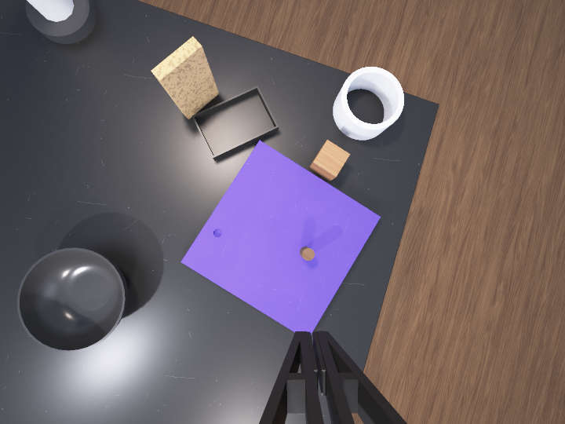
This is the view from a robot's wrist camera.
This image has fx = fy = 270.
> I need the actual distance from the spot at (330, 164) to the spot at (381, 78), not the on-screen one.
15.0cm
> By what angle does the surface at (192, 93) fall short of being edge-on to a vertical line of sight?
0 degrees
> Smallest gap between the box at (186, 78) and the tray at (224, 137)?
0.7cm
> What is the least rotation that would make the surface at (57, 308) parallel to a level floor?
40 degrees
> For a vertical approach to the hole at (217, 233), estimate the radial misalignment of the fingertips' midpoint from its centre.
9.3cm
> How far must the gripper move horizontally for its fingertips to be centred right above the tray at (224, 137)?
20.7cm
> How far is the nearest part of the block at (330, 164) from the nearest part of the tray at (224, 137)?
7.2cm
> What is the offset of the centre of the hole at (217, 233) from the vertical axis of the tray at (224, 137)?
16.8cm
